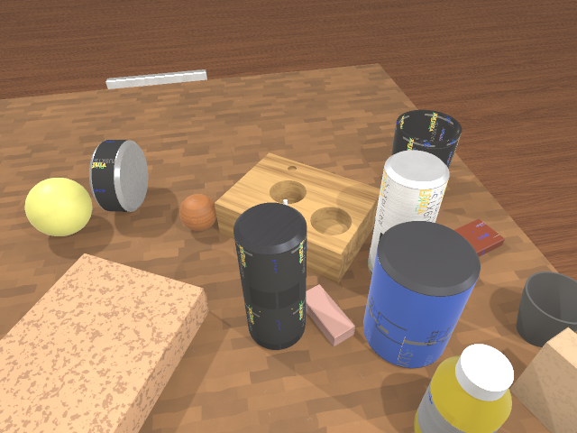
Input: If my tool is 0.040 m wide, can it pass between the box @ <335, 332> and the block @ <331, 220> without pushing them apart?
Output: No
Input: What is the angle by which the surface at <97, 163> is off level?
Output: 34°
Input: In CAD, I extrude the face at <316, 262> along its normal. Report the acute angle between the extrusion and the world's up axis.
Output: 90°
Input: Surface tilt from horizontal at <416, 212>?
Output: 90°
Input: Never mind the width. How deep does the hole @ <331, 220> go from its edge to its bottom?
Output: 0.019 m
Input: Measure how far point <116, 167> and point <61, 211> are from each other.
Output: 0.073 m
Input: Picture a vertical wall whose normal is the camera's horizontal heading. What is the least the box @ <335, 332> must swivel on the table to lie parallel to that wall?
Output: 58°
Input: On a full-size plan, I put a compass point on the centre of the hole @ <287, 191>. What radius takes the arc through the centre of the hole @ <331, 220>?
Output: 0.065 m
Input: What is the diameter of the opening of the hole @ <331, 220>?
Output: 0.043 m
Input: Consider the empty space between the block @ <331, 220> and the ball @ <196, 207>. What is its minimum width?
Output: 0.005 m
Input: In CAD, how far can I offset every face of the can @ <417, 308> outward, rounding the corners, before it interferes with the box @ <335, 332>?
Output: 0.009 m
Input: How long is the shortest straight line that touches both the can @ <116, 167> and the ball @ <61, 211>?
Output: 0.007 m
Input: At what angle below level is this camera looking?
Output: 43°
